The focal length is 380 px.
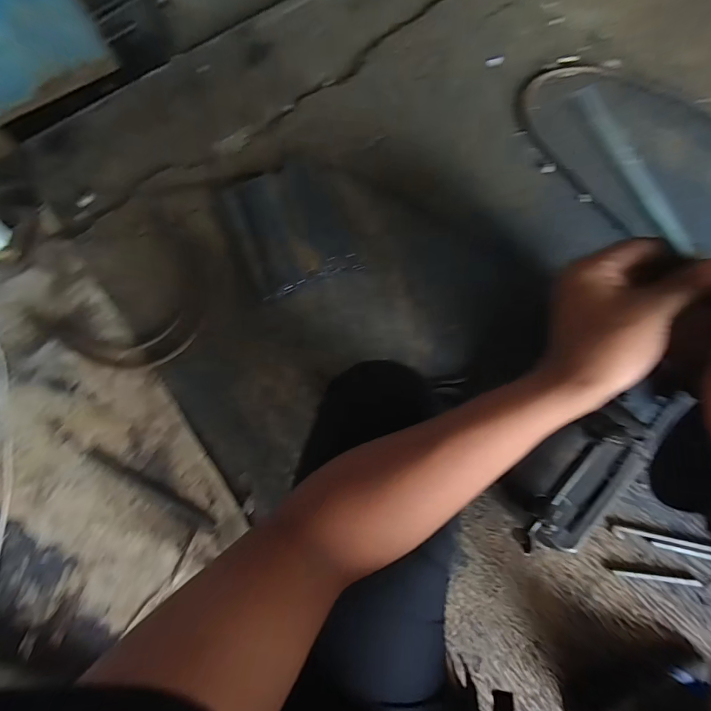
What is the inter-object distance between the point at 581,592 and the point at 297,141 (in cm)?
114.7

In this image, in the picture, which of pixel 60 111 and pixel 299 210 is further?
pixel 60 111

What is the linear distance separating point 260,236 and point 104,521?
0.67 m

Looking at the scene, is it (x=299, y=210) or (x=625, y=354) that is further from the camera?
(x=299, y=210)

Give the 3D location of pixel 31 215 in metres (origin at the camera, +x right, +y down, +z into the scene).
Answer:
(-0.780, -0.338, 0.908)

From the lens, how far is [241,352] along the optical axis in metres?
0.80

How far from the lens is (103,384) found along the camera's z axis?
814 millimetres

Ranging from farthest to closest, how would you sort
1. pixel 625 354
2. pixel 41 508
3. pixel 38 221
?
pixel 38 221, pixel 41 508, pixel 625 354

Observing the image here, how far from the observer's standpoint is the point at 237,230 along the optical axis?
875 mm

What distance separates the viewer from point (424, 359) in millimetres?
796

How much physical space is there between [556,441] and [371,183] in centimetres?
71.4

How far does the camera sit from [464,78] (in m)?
1.02

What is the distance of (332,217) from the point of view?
896mm

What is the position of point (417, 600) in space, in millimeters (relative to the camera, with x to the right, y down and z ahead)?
(61, 241, 371)

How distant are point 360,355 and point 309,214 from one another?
358mm

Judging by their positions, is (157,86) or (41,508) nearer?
(41,508)

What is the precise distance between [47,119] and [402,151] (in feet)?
3.08

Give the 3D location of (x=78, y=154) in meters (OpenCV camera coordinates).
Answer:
(-0.702, -0.509, 0.956)

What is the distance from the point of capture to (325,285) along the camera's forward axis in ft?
2.74

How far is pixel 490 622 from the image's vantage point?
2.232 feet

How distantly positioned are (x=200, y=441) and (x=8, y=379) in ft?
1.42

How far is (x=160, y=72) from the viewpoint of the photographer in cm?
93.2

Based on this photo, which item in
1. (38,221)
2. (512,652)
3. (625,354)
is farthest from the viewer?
(38,221)
